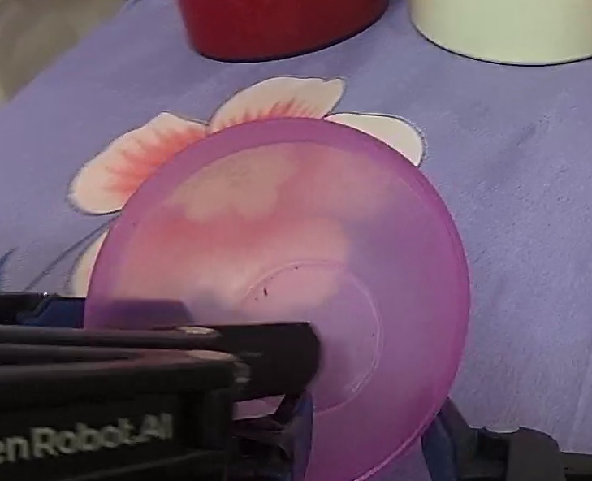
Seen from the camera, the spot at (77,159) lies at a depth of 30.8 centimeters.
The camera is separated from the spot at (117,184) by 28.1 centimeters.
Measured from the camera, the farther of the spot at (131,401) and the spot at (302,233) is the spot at (302,233).
The camera sees the spot at (170,127) at a depth of 30.6 centimeters.
The z-distance from the camera to the spot at (26,119) is 35.5 centimeters.
